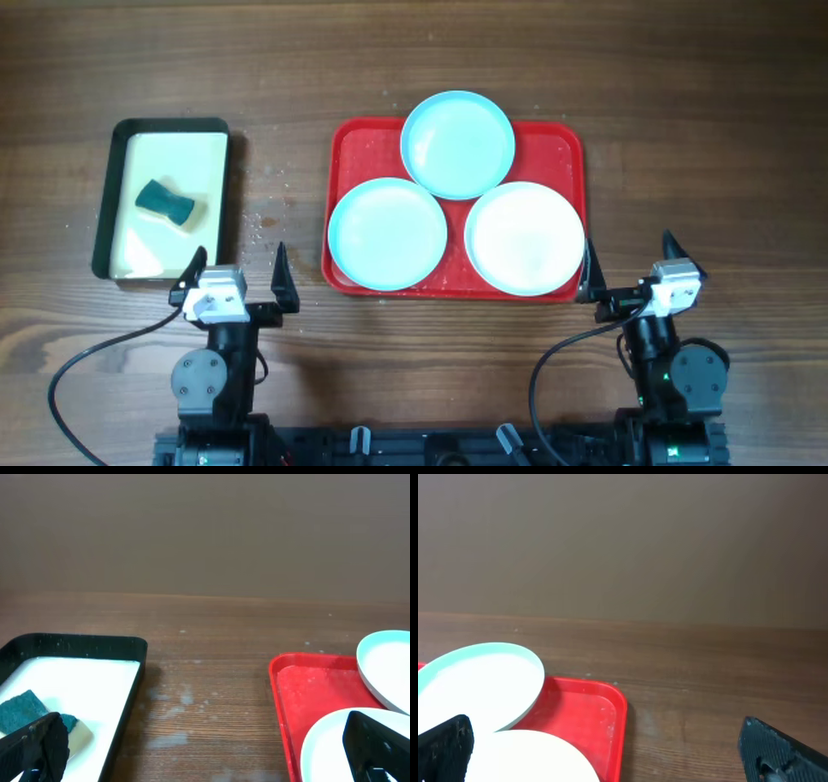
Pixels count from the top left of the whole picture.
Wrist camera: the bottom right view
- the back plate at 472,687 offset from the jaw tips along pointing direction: 10.0 inches.
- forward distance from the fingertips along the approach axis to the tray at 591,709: 8.6 inches.
